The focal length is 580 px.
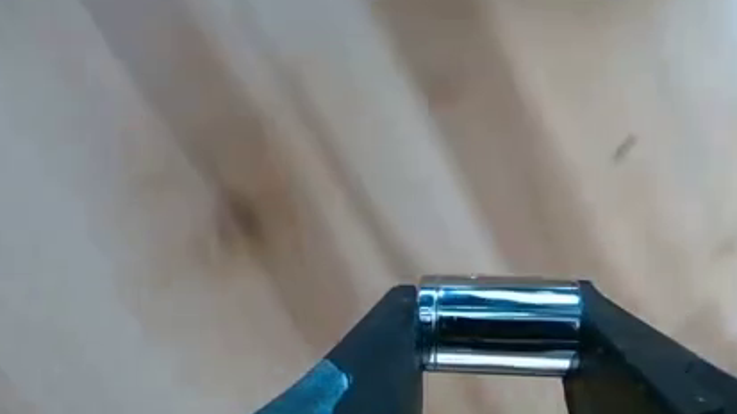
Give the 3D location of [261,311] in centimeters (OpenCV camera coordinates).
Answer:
(-4.0, 4.0, 22.5)

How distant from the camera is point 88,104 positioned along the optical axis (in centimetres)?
20.6

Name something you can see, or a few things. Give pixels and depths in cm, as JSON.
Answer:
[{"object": "small chrome socket", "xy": [502, 327], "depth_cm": 9.1}]

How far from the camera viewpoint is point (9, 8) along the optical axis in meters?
0.199

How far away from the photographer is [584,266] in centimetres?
24.8

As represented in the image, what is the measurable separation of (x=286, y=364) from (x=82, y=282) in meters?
0.077

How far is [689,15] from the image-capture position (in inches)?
9.60

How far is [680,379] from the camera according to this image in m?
0.064

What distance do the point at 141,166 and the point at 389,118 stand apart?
90mm

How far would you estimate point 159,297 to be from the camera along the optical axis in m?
0.218

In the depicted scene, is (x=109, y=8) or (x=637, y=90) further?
(x=637, y=90)

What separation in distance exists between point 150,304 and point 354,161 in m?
0.090

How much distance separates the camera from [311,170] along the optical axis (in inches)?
8.74

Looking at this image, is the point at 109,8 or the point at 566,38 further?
the point at 566,38

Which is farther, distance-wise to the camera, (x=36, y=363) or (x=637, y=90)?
(x=637, y=90)

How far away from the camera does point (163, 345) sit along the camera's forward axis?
0.721 feet

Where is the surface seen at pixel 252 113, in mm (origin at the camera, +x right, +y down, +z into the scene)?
(-41, -34, 216)

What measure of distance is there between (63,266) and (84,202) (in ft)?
0.076
